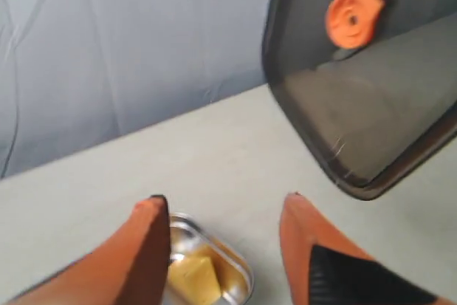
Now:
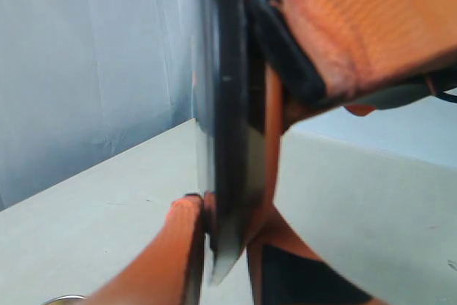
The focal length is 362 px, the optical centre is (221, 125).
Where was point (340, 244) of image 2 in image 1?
[442, 221]
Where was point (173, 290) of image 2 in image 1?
on the gripper
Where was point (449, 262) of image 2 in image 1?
out of view
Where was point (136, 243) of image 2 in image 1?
[230, 185]
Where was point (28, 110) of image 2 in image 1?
[143, 53]
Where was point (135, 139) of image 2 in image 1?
[232, 91]
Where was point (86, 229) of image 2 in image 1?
[186, 166]
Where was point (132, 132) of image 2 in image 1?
[230, 83]
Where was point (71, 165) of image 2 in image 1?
[175, 108]
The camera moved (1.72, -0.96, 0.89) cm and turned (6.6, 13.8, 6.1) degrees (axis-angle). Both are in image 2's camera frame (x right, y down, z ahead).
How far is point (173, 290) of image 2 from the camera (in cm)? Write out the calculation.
In image 1: it moves with the camera, so can't triangulate
Depth ≈ 6.6 cm
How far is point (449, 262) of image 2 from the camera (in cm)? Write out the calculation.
In image 1: out of view, so can't triangulate
Depth ≈ 52.2 cm
